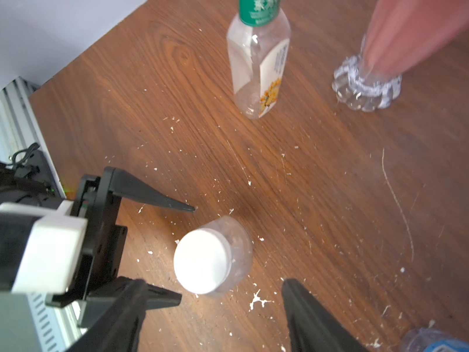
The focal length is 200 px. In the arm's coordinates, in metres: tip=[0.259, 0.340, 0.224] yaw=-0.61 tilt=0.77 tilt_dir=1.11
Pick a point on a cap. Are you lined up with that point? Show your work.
Cap: pixel (202, 260)
Going straight down, the gripper lands at: (216, 275)
Error right in the picture ~ -0.009 m
Error up in the picture ~ 0.009 m
Picture right, in the arm's axes = (cos(yaw), sin(yaw)) = (cos(-0.61), sin(-0.61)) = (0.820, -0.573)
Picture up, in the arm's axes = (-sin(yaw), cos(yaw)) = (0.573, 0.820)
Move = error right * picture right + error up * picture up = -0.009 * (0.820, -0.573) + 0.009 * (0.573, 0.820) = (-0.002, 0.013) m
New position = tip + move = (0.259, 0.340) + (-0.002, 0.013) = (0.257, 0.353) m
Distance to move = sqrt((-0.002)**2 + 0.013**2) = 0.013 m
Lined up (within 0.02 m)? 0.013 < 0.02, so yes
